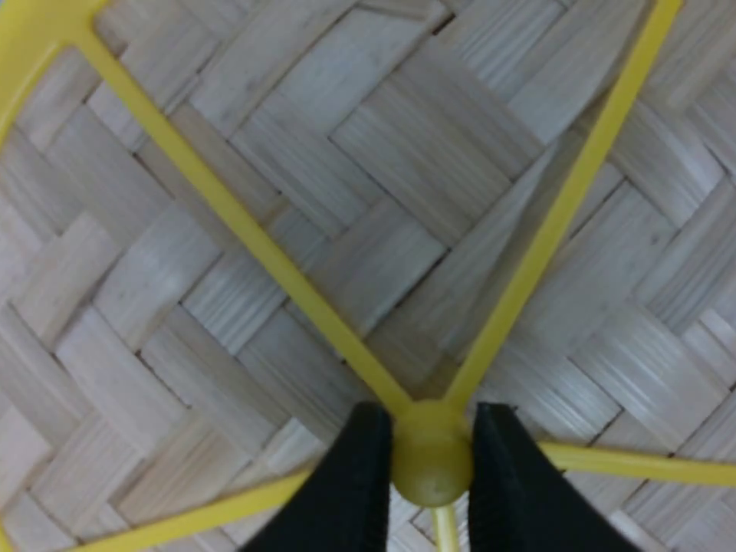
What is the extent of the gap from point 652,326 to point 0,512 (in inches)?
5.20

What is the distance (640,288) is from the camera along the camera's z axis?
0.418 feet

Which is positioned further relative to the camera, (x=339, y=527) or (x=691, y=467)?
(x=691, y=467)

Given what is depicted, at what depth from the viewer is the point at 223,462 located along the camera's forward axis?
137mm

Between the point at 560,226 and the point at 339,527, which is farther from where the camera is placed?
the point at 560,226

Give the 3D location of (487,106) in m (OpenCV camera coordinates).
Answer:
(0.022, -0.032, 0.128)

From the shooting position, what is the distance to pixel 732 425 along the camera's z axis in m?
0.129

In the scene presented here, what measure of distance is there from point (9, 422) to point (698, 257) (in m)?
0.136

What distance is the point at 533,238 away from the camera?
0.128 metres

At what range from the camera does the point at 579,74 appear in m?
0.126

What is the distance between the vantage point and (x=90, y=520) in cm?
14.0

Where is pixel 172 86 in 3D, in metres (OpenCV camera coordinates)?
(-0.037, -0.036, 0.134)

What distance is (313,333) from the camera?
133 mm

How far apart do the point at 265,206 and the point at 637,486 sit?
3.53 inches

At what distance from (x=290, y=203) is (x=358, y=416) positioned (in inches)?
1.76

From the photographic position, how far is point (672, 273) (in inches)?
4.98

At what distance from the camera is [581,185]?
5.01 inches

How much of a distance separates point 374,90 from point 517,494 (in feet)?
0.257

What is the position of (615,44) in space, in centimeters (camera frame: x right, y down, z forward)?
(4.5, -4.3, 12.5)

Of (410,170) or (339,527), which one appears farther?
(410,170)
